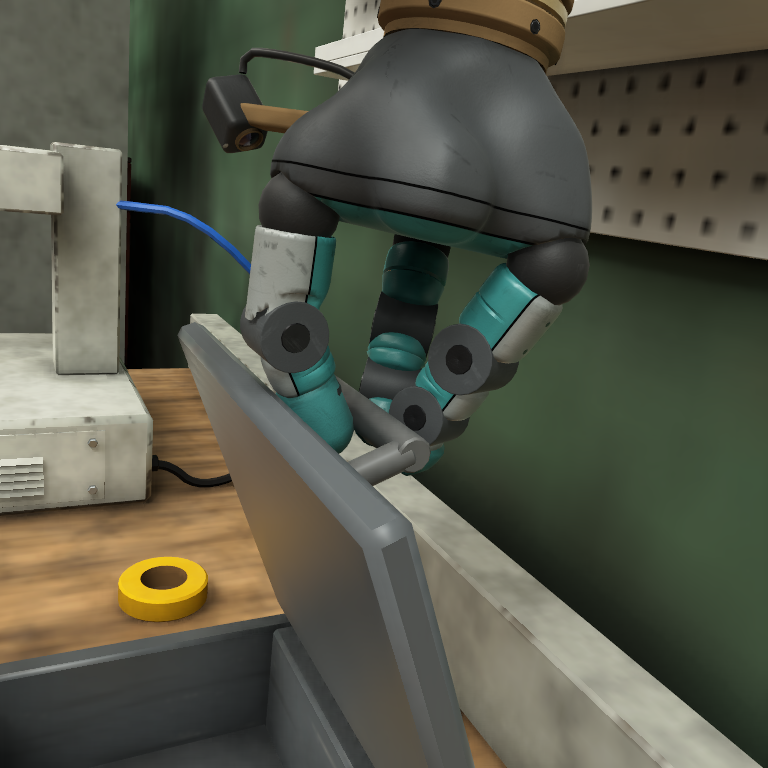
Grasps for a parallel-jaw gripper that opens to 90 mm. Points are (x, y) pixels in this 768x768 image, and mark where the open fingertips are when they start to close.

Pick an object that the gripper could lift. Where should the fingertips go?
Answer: [[105, 597], [218, 592]]

